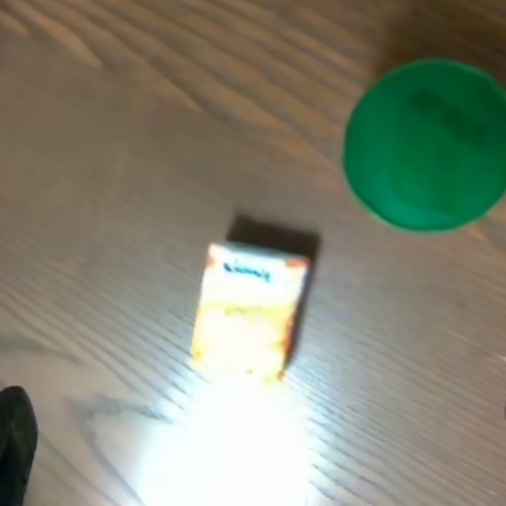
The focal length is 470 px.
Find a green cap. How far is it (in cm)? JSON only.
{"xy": [431, 157], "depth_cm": 17.6}
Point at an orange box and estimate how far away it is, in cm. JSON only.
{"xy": [253, 275], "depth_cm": 25.6}
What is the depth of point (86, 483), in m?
0.322
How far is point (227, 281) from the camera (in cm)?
25.8
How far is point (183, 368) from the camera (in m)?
0.299
